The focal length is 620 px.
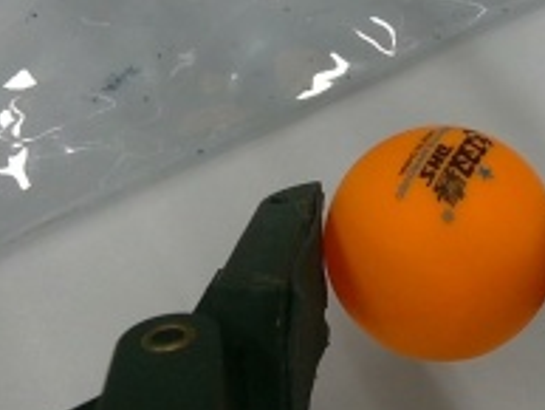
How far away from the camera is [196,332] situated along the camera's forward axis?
7.0 centimetres

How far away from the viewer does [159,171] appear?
169 mm

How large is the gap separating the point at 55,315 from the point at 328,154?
77mm

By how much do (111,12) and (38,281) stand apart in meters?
0.085

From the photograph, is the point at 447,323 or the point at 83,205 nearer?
the point at 447,323

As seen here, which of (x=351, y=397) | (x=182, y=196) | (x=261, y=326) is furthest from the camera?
(x=182, y=196)

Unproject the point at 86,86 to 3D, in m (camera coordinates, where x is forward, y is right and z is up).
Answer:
(0.183, -0.050, 0.033)

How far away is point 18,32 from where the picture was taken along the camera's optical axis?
19.4 cm

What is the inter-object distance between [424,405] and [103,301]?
3.09 inches

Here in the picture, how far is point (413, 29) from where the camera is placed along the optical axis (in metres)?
0.186

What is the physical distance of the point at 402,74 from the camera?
0.586ft

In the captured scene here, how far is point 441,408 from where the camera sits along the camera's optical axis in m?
0.134

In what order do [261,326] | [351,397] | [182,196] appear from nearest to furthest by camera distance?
[261,326] < [351,397] < [182,196]

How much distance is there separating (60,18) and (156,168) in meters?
0.061

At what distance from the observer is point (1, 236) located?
163 millimetres

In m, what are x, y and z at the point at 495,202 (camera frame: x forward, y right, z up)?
(0.076, 0.029, 0.000)

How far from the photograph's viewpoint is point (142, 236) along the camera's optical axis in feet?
0.526

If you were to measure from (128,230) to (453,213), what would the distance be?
0.341ft

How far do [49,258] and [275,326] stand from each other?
0.103 metres

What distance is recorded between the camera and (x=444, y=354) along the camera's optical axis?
85 millimetres

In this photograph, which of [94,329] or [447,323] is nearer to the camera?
[447,323]

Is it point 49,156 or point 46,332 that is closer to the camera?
point 46,332

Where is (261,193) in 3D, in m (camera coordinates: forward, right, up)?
(0.163, -0.002, 0.003)
